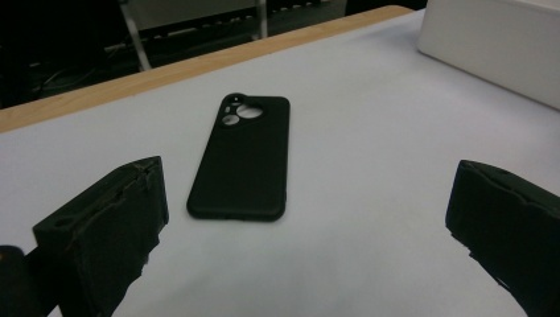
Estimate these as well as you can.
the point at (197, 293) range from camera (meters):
0.185
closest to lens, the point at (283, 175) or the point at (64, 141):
point at (283, 175)
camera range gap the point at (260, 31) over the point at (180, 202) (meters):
1.614
